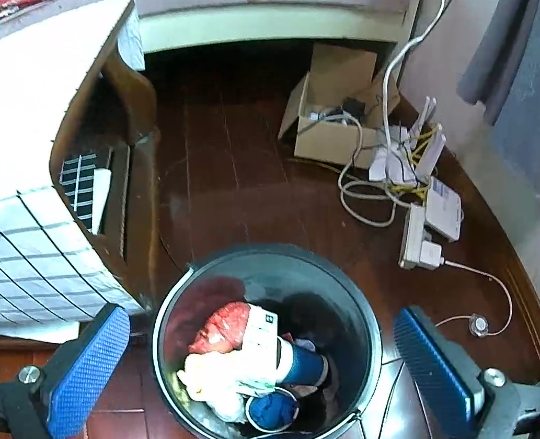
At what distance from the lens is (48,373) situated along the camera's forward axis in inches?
2.53

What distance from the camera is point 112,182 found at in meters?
0.63

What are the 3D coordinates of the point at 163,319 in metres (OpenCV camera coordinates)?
(-0.112, 0.106, 0.315)

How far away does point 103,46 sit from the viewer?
0.979ft

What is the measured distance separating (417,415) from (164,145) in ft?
2.85

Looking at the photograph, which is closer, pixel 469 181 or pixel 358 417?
pixel 358 417

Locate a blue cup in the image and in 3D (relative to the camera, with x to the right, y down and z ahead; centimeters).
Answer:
[272, 411], at (0.6, 26.8, 39.3)

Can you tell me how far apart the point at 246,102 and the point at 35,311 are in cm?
84.2

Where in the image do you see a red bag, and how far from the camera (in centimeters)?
(223, 327), 39.7 centimeters

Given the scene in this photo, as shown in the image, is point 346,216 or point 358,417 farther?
point 346,216

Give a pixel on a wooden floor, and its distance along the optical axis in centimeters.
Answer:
[216,167], 78.9 centimeters

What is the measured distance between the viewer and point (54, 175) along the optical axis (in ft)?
0.61

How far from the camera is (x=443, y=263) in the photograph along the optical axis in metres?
0.63

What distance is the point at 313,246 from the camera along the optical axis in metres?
0.66

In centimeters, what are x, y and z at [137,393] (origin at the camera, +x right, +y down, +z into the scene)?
(-22.7, 30.3, 46.3)

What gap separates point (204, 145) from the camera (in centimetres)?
83.8

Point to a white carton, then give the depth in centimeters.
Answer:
[262, 333], 43.4 centimeters

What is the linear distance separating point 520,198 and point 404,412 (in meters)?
0.50

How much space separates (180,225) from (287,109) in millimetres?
473

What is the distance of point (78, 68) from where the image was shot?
0.852 feet

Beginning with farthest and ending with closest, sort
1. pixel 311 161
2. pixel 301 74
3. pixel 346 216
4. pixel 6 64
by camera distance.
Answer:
pixel 301 74
pixel 311 161
pixel 346 216
pixel 6 64

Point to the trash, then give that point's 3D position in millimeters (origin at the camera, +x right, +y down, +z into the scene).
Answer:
[251, 356], at (-23, 179, 394)
